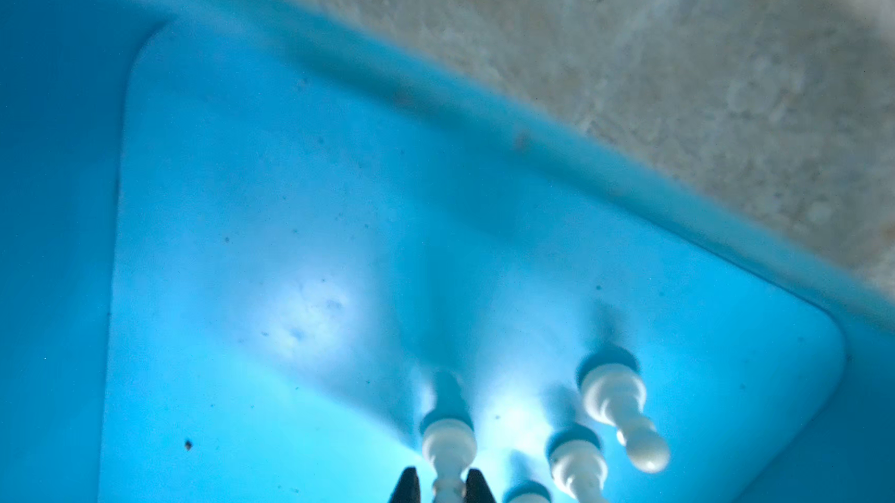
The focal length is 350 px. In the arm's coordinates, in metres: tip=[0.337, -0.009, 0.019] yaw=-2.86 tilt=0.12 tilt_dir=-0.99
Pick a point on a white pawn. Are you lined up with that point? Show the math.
White pawn: pixel (447, 442)
Where the gripper would land: (436, 487)
Gap right in the image ≈ 0.003 m
Gap up in the image ≈ 0.010 m
Image right, in the arm's axes = (cos(yaw), sin(yaw)) = (cos(-2.86), sin(-2.86)) = (-0.961, -0.278)
Image up, in the arm's axes = (-sin(yaw), cos(yaw)) = (0.278, -0.961)
Move = gap right × image right + gap up × image up = 0.003 × (-0.961, -0.278) + 0.010 × (0.278, -0.961) = (0.000, -0.010) m
Target = tip + move = (0.337, -0.009) + (0.000, -0.010) = (0.337, -0.019) m
Distance to move = √(0.000² + (-0.010)²) = 0.010 m
Lined up (within 0.02 m)? 0.010 < 0.02, so yes
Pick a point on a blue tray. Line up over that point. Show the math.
Blue tray: pixel (28, 234)
Where the gripper would land: (436, 487)
Gap right in the image ≈ -0.071 m
Gap up in the image ≈ 0.067 m
Image right, in the arm's axes = (cos(yaw), sin(yaw)) = (cos(-2.86), sin(-2.86)) = (-0.961, -0.278)
Image up, in the arm's axes = (-sin(yaw), cos(yaw)) = (0.278, -0.961)
Move = gap right × image right + gap up × image up = -0.071 × (-0.961, -0.278) + 0.067 × (0.278, -0.961) = (0.087, -0.045) m
Target = tip + move = (0.337, -0.009) + (0.087, -0.045) = (0.424, -0.054) m
Distance to move = √(0.087² + (-0.045)²) = 0.098 m
Lined up before the move (within 0.02 m)? 0.098 ≥ 0.02, so no
